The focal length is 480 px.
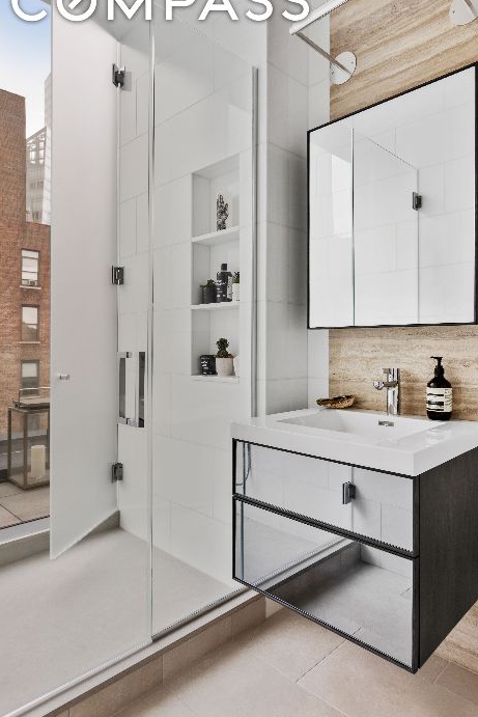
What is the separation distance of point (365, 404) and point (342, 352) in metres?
0.22

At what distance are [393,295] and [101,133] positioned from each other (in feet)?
4.25

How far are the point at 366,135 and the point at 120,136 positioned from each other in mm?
942

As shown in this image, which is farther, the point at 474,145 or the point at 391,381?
the point at 391,381

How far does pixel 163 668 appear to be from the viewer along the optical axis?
1.54 m

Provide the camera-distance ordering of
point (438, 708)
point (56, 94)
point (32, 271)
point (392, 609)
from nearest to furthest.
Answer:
point (392, 609)
point (438, 708)
point (56, 94)
point (32, 271)

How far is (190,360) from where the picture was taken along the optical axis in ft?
5.64

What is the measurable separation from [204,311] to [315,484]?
741 millimetres

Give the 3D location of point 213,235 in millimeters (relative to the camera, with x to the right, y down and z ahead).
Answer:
(-97, -466, 1781)

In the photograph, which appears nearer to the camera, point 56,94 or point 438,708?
point 438,708

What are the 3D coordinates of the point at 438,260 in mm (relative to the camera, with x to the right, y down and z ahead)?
(640, -314, 1522)

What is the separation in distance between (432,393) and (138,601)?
4.13 ft

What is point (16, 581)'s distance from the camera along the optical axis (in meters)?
1.95

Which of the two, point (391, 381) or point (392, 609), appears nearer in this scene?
point (392, 609)

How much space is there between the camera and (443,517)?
1248 millimetres

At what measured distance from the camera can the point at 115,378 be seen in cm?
181

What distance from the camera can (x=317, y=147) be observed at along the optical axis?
1837 mm

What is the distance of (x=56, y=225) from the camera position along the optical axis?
181 cm

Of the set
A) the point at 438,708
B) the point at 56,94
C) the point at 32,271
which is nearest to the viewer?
the point at 438,708

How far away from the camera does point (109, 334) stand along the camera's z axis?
1.86 meters

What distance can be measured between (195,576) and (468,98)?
6.07 ft

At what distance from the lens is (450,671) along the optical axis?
62.6 inches

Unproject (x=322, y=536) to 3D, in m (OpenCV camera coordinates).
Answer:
(0.24, 0.50, 1.36)
